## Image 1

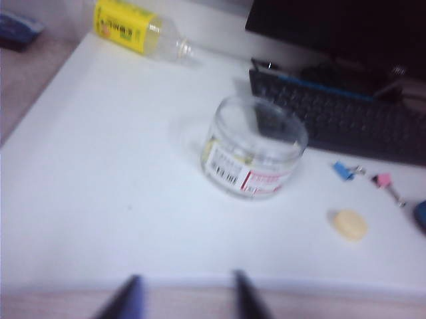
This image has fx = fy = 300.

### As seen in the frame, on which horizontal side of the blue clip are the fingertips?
left

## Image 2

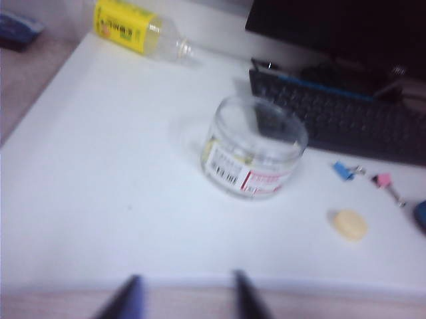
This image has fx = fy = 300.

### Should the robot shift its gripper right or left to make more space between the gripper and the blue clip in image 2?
left

